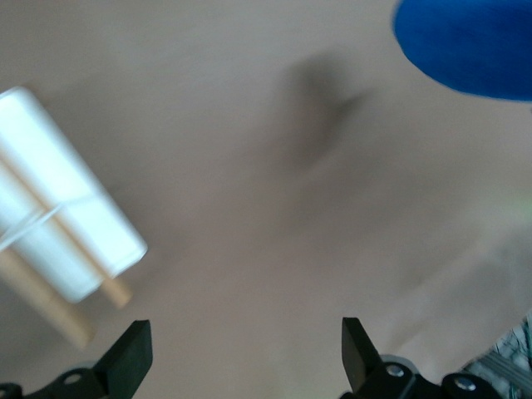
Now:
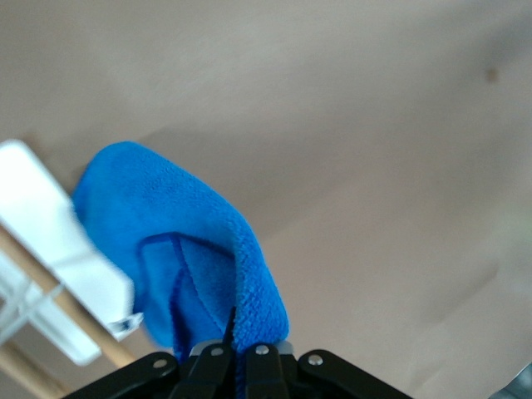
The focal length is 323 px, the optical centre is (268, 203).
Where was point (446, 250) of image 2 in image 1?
[425, 215]
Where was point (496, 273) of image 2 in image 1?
[476, 241]
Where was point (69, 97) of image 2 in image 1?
[68, 50]
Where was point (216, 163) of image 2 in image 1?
[202, 118]
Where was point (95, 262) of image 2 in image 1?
[91, 202]
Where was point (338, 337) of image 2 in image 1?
[319, 291]
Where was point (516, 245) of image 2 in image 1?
[496, 215]
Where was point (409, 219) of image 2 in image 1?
[388, 183]
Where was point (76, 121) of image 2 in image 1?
[75, 73]
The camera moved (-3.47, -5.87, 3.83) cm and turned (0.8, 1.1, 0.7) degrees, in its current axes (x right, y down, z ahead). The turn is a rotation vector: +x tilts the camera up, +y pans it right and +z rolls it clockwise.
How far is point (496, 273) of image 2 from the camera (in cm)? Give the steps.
Same point in image 1: (476, 241)
Lens distortion: small
Corrected for the turn = (476, 241) rotated by (-0.8, -1.1, -0.7) degrees = (468, 243)
Disparity in y = 243 - 273 = -30 px
Pixels from centre = 243 - 203 = 40 px
Depth = (focal length · move down - pixels from centre · move ahead) / disparity = (323 · (-5.87) - 40 · 3.83) / (-30) = (-1896.01 - 153.2) / (-30) = -2049.21 / (-30) = 68.3 cm
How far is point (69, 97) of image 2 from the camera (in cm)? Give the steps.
Same point in image 1: (68, 50)
Lens distortion: small
Corrected for the turn = (68, 50) rotated by (-0.8, -1.1, -0.7) degrees = (59, 56)
Disparity in y = 56 - 97 = -41 px
Pixels from centre = 56 - 203 = -147 px
Depth = (focal length · move down - pixels from centre · move ahead) / disparity = (323 · (-5.87) - (-147) · 3.83) / (-41) = (-1896.01 - (-563.01)) / (-41) = -1333 / (-41) = 32.5 cm
